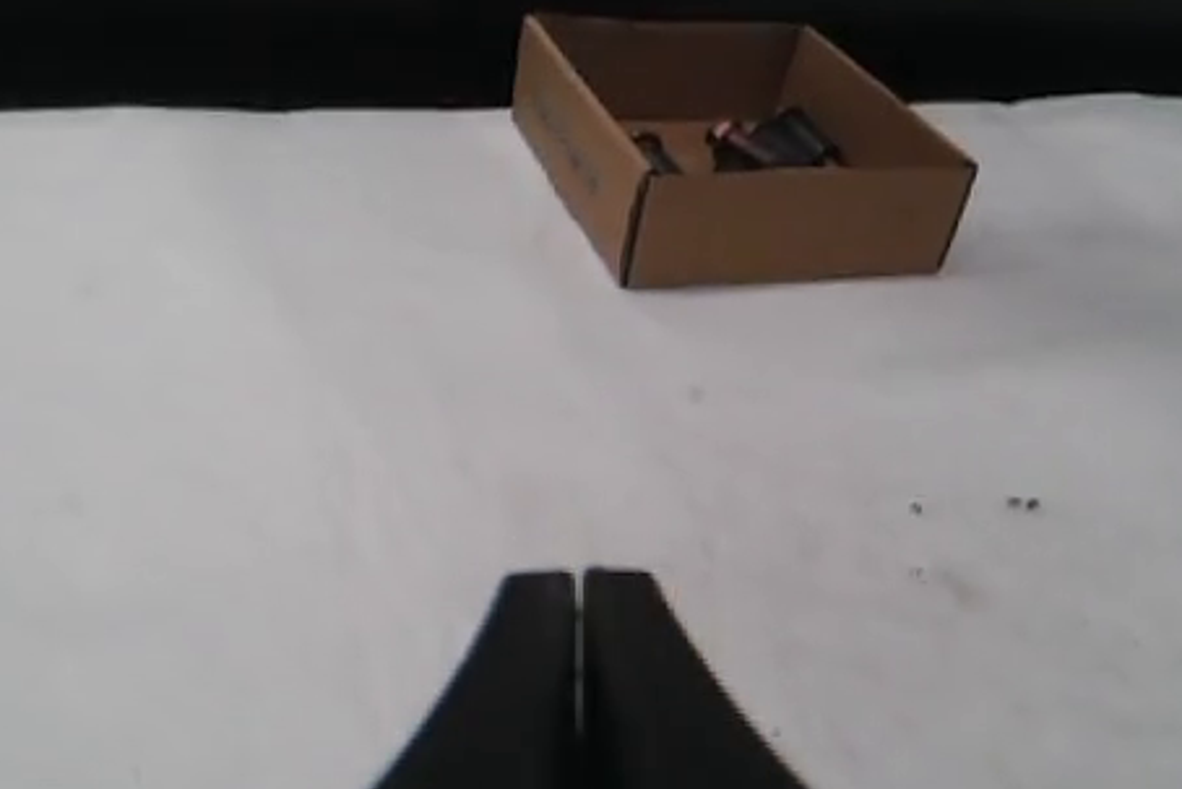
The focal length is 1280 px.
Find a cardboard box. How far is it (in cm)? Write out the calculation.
Pixel: (680, 248)
Edges: (535, 150), (975, 166)
Apparent size = √((975 − 535)² + (166 − 150)²) = 440 px
Real size ≈ 18.4 cm
Distance = focal length × real size / apparent size = 1280 × 18.4 / 440 = 53.5 cm
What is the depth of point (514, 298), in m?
0.48
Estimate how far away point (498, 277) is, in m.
0.49
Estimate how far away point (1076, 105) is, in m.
0.74
